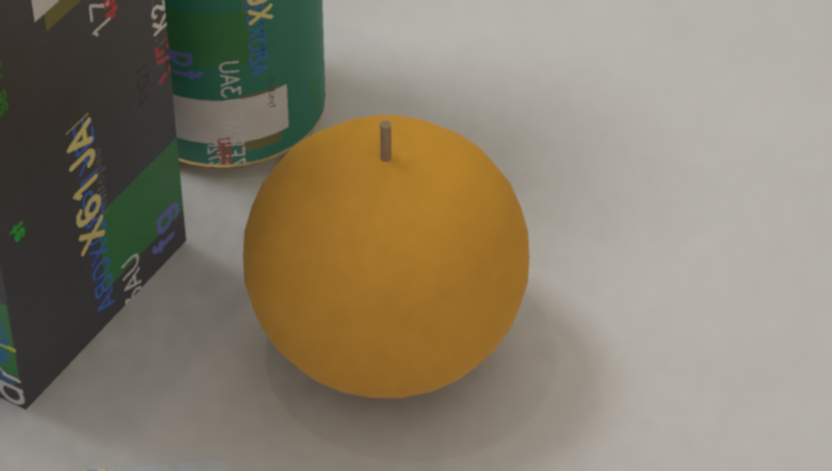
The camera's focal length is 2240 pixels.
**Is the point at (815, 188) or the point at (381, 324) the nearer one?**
The point at (381, 324), it seems.

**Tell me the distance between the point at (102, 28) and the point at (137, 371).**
Looks like 8.9cm.

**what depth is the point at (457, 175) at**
I'd estimate 50.3cm.

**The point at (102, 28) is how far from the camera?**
Estimated at 49.7cm.

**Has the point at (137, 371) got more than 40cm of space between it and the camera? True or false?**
True.

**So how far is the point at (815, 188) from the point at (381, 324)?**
roughly 14.9cm

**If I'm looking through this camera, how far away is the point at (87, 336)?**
54.2cm from the camera.

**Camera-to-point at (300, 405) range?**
Roughly 53.1cm from the viewpoint.

